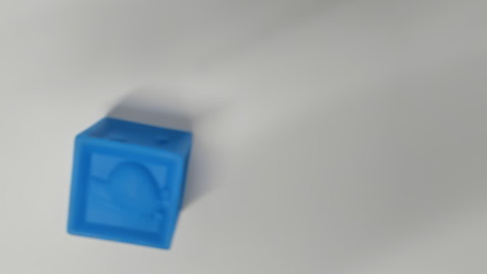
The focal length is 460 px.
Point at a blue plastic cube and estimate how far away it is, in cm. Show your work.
Position in the image: (130, 165)
Edge pixels: (73, 173), (183, 191)
Size in the image = sqrt((183 - 73)^2 + (191 - 173)^2) = 111 px
Real size ≈ 5.6 cm
Depth = focal length * real size / size in the image = 460 * 5.6 / 111 = 23.2 cm
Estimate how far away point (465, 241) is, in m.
0.299
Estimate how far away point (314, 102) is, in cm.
27.4
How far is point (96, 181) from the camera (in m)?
0.236
